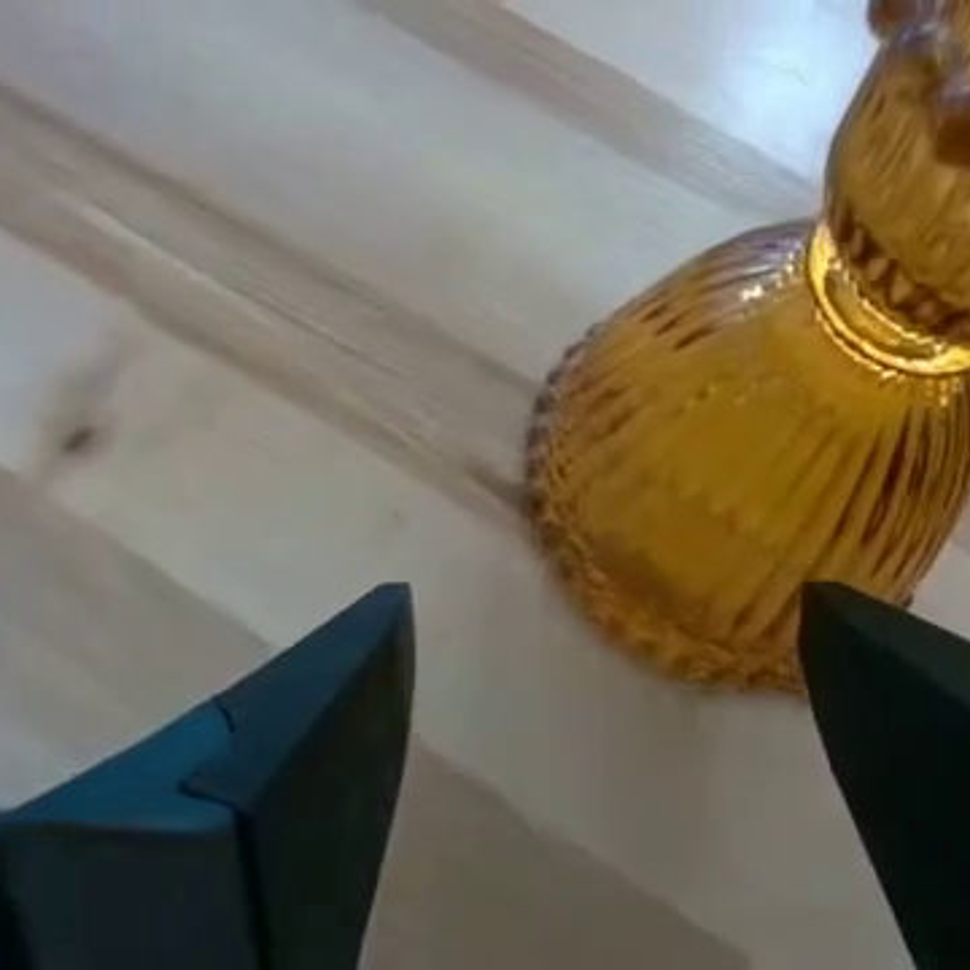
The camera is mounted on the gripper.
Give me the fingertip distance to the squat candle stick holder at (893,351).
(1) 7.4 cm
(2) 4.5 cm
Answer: (2)
